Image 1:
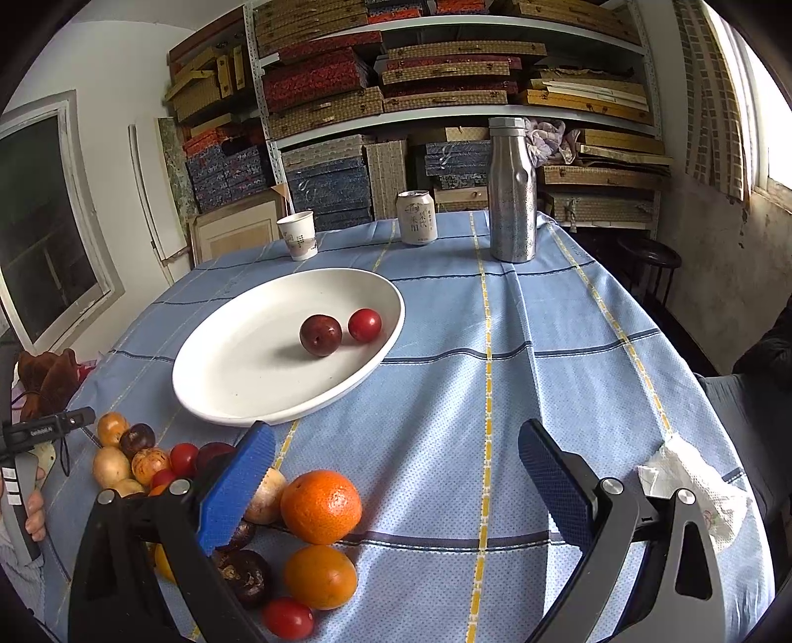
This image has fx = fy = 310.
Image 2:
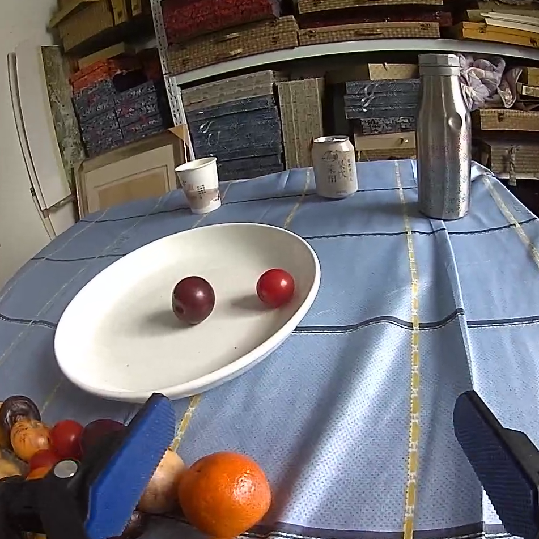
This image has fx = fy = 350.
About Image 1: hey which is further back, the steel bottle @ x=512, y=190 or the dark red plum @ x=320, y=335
The steel bottle.
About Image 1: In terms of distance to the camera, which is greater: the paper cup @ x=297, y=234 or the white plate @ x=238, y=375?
The paper cup.
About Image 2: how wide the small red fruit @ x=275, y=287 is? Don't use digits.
Three centimetres.
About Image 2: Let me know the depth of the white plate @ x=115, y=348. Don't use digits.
Twenty-eight centimetres.
